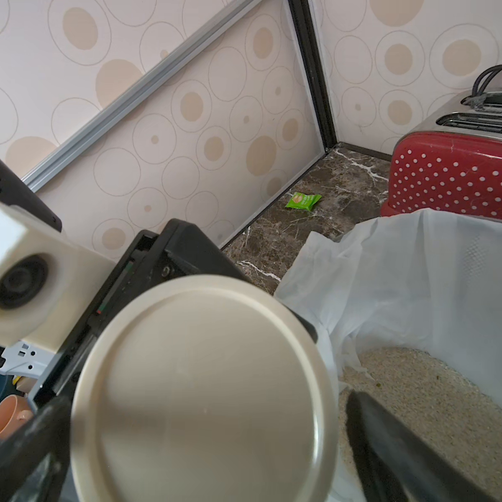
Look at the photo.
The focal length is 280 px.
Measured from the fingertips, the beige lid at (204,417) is 6 mm away.
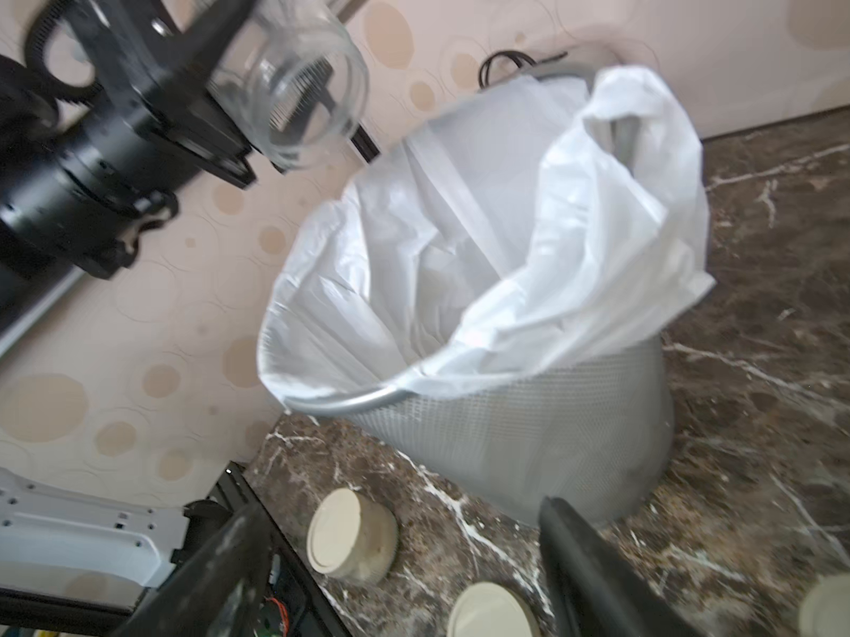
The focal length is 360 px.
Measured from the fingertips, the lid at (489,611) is 294 mm away.
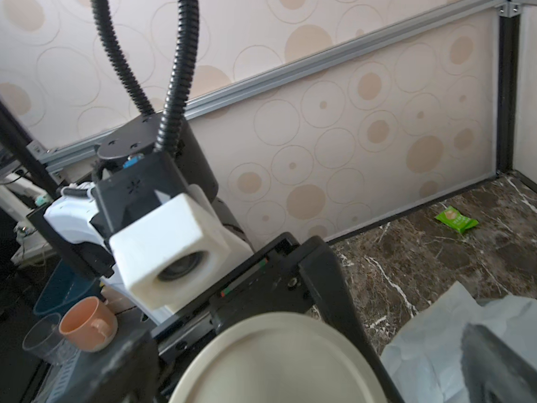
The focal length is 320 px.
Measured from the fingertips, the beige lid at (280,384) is 32 mm away.
